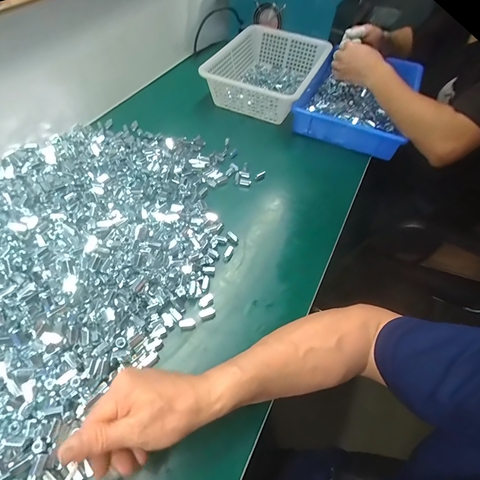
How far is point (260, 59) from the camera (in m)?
0.68
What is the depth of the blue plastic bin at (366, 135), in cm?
66.6
